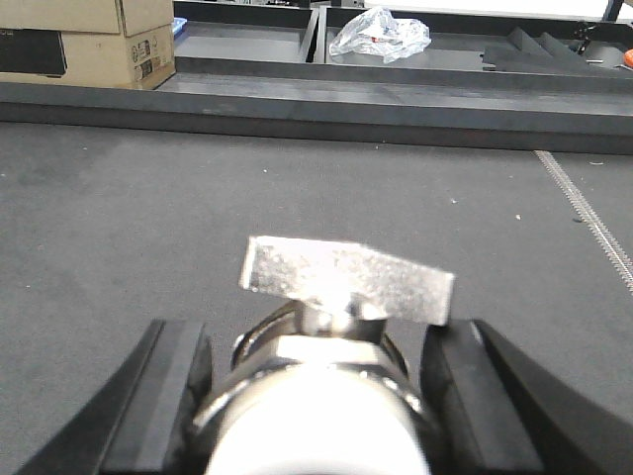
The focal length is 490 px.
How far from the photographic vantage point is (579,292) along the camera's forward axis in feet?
2.042

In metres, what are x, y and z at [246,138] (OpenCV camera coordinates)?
(-0.129, -0.155, 0.910)

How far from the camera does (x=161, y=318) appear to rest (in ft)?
1.841

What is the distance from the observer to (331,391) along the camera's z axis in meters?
0.083

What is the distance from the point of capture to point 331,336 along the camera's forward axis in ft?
0.314

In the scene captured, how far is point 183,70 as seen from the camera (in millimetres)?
1099

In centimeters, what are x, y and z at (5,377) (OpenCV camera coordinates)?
(-31.1, 15.7, 49.4)

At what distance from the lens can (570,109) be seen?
1.058 meters

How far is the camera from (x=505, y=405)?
0.275 feet

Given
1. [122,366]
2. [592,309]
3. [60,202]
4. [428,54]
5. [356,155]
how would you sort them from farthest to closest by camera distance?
[428,54] > [356,155] > [60,202] > [592,309] > [122,366]

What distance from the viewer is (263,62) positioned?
3.563ft

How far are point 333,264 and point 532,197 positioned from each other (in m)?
0.773

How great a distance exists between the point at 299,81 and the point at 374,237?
0.546 m

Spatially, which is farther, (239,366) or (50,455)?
(239,366)

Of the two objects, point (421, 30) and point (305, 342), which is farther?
point (421, 30)

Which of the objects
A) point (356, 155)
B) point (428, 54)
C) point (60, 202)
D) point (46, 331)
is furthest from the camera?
point (428, 54)

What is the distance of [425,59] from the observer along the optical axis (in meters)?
1.502

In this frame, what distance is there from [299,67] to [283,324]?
1058 mm

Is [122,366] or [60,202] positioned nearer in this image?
[122,366]

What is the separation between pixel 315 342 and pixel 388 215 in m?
0.649

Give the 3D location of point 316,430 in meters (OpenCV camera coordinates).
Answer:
(0.000, 0.032, 0.075)

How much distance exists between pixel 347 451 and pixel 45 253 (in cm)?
67.4

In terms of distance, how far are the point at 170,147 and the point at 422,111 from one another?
0.453 metres
